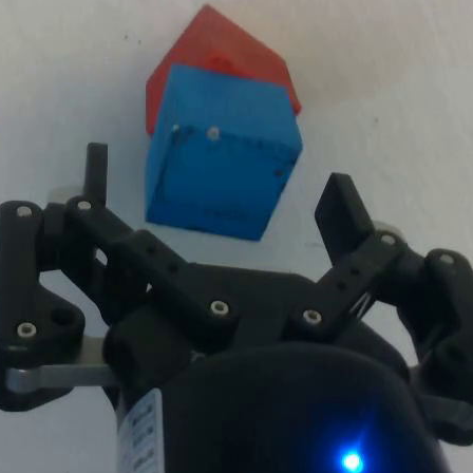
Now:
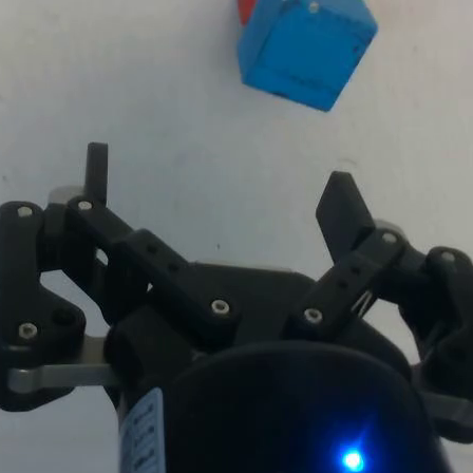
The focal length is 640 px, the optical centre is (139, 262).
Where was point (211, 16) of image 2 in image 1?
[124, 112]
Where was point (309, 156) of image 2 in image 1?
[272, 244]
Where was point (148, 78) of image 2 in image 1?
[66, 185]
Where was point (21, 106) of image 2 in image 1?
out of view
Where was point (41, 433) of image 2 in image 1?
out of view
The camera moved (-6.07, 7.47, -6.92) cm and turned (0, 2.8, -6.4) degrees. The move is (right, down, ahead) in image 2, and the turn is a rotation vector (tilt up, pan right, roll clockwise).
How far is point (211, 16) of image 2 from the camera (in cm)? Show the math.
In image 1: (124, 112)
Lens distortion: small
With the camera's turn undone = (124, 112) rotated by (0, -2.8, 6.4) degrees = (110, 109)
Parallax in x = 110 - 211 = -101 px
Pixels from centre = 110 - 139 = -29 px
Depth = (focal length * move right - pixels from centre * move ahead) / parallax = (640 * (-6.07) - (-29) * (-6.92)) / (-101) = (-3884.8 - 200.68) / (-101) = -4085.48 / (-101) = 40.5 cm
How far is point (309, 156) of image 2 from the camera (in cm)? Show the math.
In image 1: (272, 244)
Lens distortion: small
With the camera's turn undone = (272, 244) rotated by (0, -2.8, 6.4) degrees = (241, 257)
Parallax in y = 257 - 156 = 101 px
Pixels from centre = 257 - 262 = -5 px
Depth = (focal length * move down - pixels from centre * move ahead) / parallax = (640 * 7.47 - (-5) * (-6.92)) / 101 = (4780.8 - 34.6) / 101 = 4746.2 / 101 = 47.0 cm
